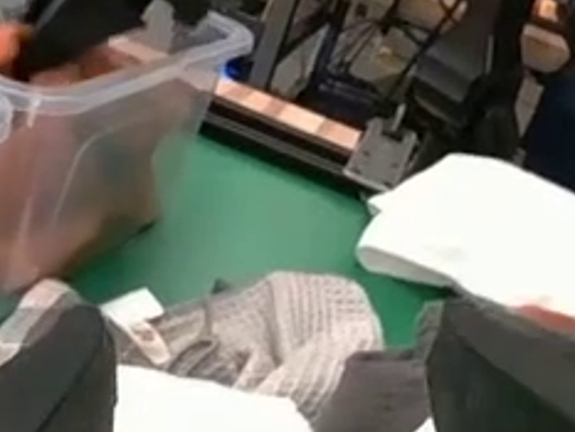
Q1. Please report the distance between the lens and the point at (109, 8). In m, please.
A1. I'd estimate 0.439m.

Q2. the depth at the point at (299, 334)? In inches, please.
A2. The depth is 18.9in.

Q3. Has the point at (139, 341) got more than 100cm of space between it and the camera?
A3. no

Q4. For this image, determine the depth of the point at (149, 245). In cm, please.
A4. I'd estimate 56.1cm.

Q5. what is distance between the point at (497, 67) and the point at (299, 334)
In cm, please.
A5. Roughly 32.3cm.

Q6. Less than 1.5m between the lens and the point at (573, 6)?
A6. no

